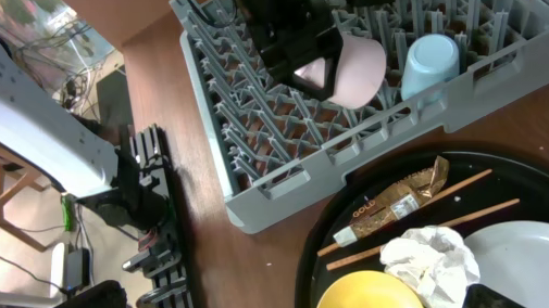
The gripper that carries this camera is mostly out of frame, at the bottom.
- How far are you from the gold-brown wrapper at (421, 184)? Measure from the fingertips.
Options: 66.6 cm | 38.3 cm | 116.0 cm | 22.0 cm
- 38.3 cm
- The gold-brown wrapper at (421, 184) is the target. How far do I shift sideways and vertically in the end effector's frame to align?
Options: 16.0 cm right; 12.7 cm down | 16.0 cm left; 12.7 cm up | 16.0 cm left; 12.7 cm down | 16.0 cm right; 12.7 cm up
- 16.0 cm right; 12.7 cm down
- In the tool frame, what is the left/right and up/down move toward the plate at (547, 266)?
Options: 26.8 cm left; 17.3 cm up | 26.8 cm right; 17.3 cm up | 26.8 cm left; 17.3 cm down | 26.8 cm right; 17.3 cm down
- 26.8 cm right; 17.3 cm down
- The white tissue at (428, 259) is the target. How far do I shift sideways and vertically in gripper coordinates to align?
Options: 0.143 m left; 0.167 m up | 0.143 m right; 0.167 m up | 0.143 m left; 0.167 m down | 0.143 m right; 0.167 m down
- 0.143 m right; 0.167 m down
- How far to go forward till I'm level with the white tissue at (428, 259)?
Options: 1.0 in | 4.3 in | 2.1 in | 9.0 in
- 9.0 in
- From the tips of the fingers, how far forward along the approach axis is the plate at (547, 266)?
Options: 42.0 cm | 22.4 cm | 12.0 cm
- 22.4 cm
